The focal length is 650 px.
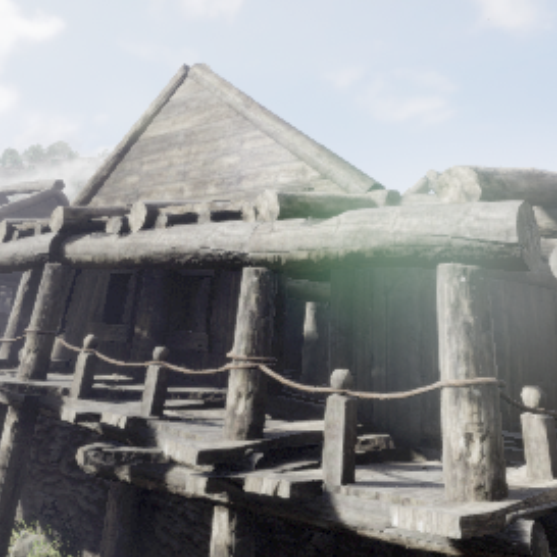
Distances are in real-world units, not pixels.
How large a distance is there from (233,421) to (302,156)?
467 cm

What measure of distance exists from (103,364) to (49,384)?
303 cm

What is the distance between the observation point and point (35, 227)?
11159 mm

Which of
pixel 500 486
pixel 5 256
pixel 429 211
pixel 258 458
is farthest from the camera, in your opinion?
pixel 5 256

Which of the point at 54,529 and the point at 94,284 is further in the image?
the point at 94,284

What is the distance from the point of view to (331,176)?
985 centimetres

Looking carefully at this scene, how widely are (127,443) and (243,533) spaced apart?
1873 millimetres

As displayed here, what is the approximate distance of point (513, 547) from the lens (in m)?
5.16

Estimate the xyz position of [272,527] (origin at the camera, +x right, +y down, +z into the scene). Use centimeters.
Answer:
(-18, 307, 943)

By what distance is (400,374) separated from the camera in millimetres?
8537

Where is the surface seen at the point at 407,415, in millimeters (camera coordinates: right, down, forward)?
(1413, 1473, 8441)

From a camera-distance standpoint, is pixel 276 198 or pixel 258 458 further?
pixel 276 198

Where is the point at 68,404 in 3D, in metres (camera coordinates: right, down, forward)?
(-2.87, 1.64, 9.05)

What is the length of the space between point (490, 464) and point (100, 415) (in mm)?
4453

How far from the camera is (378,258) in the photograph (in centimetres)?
646

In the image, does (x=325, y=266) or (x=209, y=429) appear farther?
(x=209, y=429)

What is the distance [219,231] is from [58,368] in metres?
5.85

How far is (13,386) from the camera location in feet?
29.8

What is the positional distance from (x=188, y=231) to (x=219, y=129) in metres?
4.01

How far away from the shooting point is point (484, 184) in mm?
6188

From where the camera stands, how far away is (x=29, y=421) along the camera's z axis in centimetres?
970

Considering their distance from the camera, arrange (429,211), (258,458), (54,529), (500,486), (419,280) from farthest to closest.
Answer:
(54,529)
(419,280)
(258,458)
(429,211)
(500,486)

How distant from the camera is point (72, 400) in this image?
8953 millimetres
